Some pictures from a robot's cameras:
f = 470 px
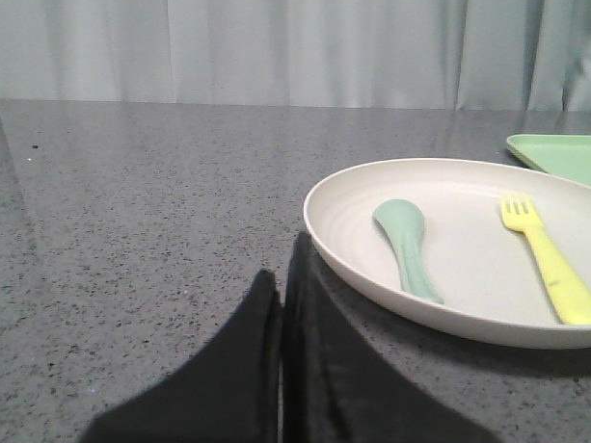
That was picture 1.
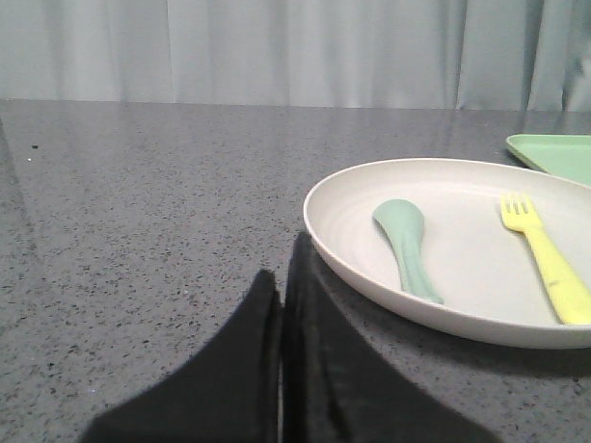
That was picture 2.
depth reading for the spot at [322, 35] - 701 mm
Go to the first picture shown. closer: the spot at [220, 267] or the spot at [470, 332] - the spot at [470, 332]
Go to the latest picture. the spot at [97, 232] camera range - 344 mm
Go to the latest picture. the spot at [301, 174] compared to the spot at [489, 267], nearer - the spot at [489, 267]
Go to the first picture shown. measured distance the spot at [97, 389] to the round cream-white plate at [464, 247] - 236 mm
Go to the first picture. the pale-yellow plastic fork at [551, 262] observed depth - 286 mm
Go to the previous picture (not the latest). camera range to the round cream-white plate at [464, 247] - 322 mm
